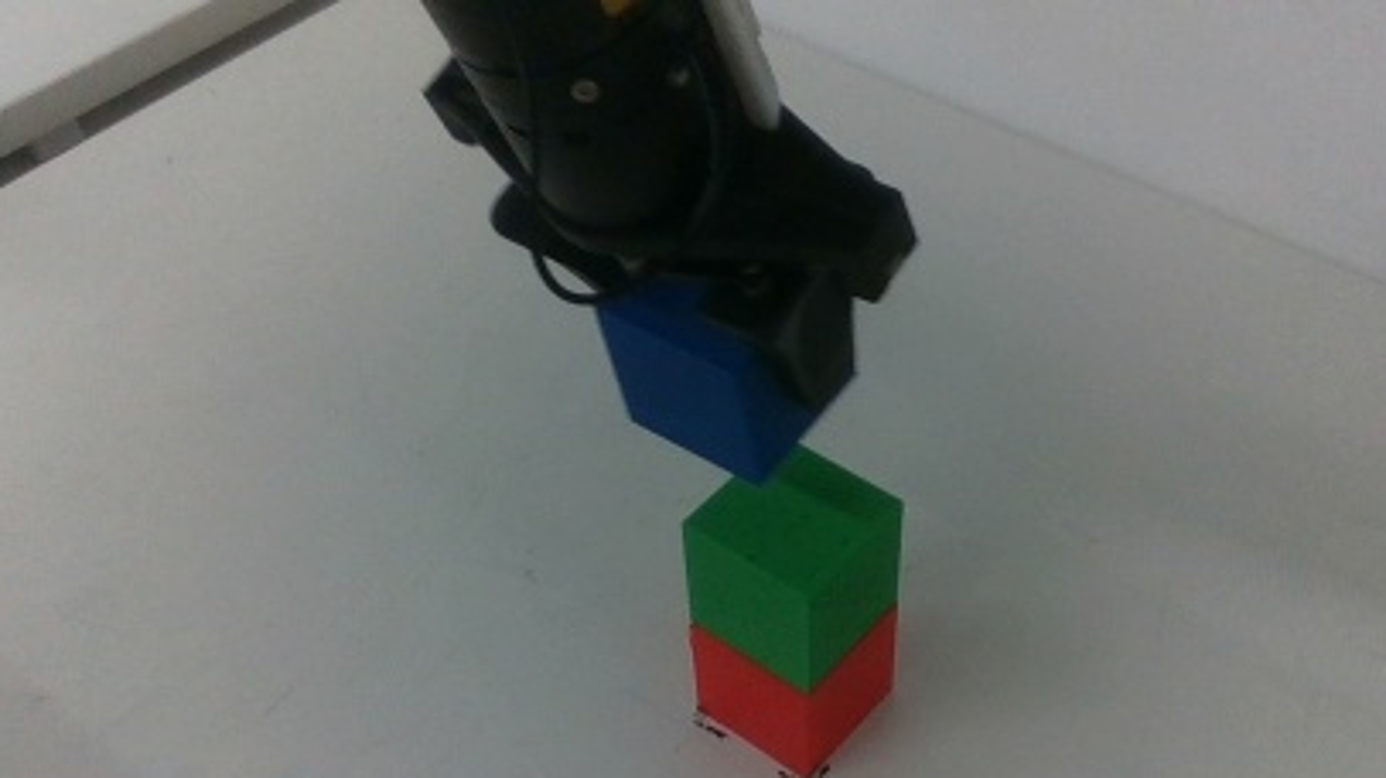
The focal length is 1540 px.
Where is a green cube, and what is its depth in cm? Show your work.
Pixel: (790, 540)
Edges: (705, 503), (884, 617)
Size in pixels = sqrt((884 - 705)**2 + (617 - 503)**2) = 212 px
Physical size ~ 7.0 cm
Depth = focal length * physical size / size in pixels = 1540 * 7.0 / 212 = 50.8 cm
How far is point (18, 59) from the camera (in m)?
0.831
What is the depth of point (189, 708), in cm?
54.7
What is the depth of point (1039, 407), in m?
0.644
